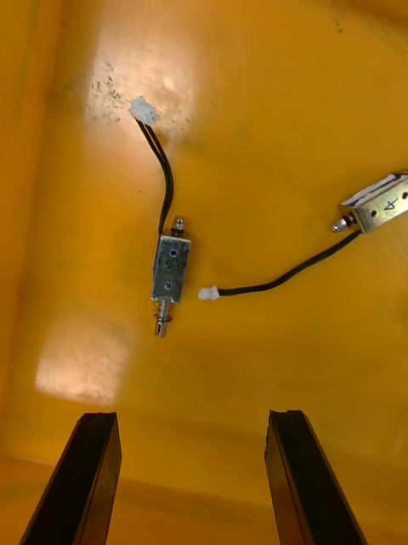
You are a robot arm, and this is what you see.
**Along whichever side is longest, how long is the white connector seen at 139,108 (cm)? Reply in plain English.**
Probably 1.0 cm.

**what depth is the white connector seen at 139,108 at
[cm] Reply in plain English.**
Approximately 10.3 cm.

